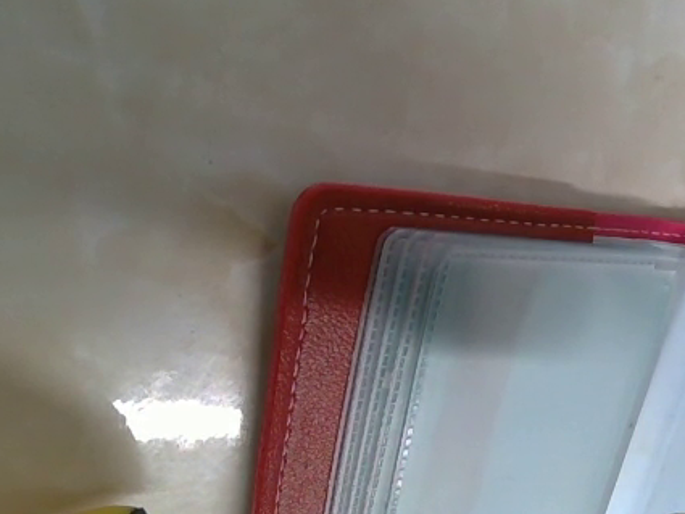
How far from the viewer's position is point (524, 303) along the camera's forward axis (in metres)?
0.104

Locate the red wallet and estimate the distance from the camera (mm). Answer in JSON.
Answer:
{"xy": [297, 400], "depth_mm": 100}

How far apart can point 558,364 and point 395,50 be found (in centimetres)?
6.1

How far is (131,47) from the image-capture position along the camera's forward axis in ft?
0.275

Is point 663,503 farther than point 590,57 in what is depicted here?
Yes

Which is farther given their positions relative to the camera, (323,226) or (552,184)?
(552,184)

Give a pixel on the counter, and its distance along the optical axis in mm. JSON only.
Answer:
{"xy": [136, 111], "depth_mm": 86}

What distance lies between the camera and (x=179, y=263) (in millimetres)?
94

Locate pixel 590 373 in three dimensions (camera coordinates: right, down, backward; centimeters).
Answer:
(4.7, 2.2, -11.5)

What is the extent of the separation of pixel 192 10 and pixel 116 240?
3.2 centimetres

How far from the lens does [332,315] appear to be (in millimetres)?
98

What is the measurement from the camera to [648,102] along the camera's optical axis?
0.383 feet

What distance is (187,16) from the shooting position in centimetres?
8.5

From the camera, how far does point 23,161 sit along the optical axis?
0.273ft

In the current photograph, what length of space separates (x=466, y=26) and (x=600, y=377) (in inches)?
2.68

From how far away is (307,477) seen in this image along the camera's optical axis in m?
0.106

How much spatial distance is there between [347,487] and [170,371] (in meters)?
0.036

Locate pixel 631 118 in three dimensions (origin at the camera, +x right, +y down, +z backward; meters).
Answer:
(0.054, -0.026, -0.116)

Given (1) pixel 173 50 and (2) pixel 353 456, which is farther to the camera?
(2) pixel 353 456
